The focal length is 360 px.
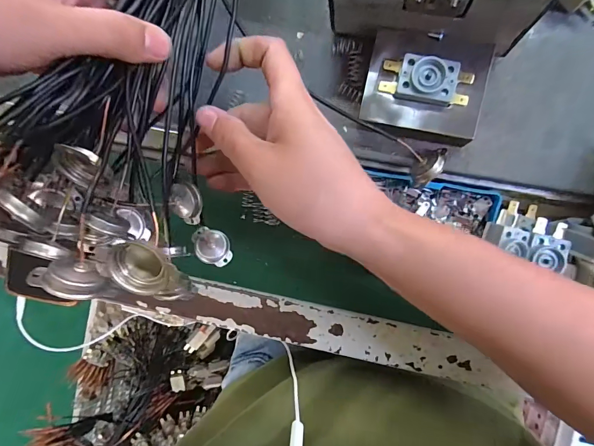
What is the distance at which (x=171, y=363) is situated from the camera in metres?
0.77

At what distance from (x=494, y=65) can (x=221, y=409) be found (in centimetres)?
34.7

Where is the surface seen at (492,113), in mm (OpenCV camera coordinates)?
(145, -81, 263)

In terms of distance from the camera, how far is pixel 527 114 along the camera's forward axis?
259 millimetres

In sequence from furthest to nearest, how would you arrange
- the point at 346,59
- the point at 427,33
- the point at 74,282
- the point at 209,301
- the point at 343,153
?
the point at 209,301
the point at 346,59
the point at 427,33
the point at 343,153
the point at 74,282

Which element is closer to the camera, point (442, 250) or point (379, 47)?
point (442, 250)

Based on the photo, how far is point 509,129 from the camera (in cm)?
26.2

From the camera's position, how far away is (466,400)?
1.077 ft

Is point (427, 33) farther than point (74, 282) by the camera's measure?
Yes

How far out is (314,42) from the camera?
285 mm

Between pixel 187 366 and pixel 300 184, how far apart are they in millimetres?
738

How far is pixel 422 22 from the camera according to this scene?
0.24m

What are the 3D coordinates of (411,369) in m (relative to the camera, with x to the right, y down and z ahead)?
(0.100, 0.127, 0.305)

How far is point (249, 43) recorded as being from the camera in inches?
8.16

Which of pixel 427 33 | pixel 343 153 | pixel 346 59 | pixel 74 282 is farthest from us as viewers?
pixel 346 59

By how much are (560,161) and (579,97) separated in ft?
0.16

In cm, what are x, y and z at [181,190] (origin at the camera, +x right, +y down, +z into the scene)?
(-7.9, -2.2, 24.6)

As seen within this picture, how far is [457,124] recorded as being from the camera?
0.24 m

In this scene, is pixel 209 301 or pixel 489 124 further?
pixel 209 301

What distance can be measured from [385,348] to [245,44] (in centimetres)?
25.9

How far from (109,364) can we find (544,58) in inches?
35.41

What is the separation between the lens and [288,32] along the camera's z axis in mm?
287
